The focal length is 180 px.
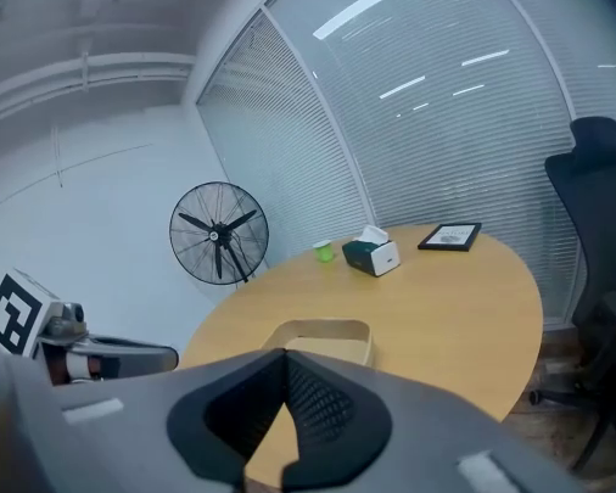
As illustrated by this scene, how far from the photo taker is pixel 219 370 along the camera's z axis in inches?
2.60

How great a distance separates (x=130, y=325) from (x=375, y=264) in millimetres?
1678

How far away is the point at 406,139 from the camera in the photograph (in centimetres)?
75.2

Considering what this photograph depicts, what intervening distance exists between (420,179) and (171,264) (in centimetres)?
178.6

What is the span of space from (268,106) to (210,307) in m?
1.671

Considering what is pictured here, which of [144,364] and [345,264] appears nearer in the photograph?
[144,364]

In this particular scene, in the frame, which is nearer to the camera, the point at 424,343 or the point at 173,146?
the point at 424,343

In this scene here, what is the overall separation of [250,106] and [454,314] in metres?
1.544

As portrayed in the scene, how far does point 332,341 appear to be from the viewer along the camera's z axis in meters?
0.286

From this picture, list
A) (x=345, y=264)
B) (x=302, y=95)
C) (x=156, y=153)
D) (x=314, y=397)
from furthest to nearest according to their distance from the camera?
(x=156, y=153), (x=302, y=95), (x=345, y=264), (x=314, y=397)

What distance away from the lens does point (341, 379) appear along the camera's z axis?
0.068 m

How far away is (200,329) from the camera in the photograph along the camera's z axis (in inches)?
20.94

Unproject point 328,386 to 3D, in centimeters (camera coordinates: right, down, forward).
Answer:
(1.0, 5.9, 6.6)

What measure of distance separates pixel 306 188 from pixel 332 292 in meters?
0.837

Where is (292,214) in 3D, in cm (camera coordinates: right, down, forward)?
(-10.6, -22.7, 130.3)

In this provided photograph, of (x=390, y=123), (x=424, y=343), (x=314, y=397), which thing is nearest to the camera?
(x=314, y=397)

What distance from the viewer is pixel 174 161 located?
1376mm

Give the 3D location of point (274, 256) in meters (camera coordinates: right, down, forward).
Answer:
(-0.295, 0.085, 1.599)

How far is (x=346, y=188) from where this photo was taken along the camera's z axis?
1011 mm

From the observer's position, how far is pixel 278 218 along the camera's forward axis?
139.7cm

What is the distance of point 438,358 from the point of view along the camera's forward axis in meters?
0.198

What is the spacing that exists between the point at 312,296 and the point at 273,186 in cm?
101.7

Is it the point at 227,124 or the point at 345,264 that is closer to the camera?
the point at 345,264
